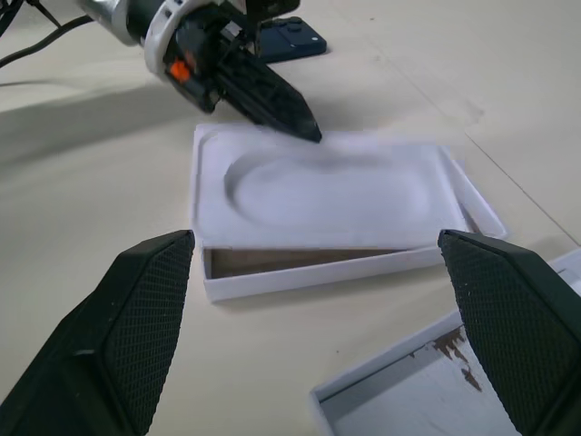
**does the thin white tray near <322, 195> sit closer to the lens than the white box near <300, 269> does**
no

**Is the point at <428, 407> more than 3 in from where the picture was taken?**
yes

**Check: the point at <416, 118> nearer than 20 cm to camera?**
no

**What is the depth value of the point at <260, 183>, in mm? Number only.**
221

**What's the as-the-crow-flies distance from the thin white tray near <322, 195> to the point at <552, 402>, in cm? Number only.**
17.0

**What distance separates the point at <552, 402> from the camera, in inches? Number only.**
2.4

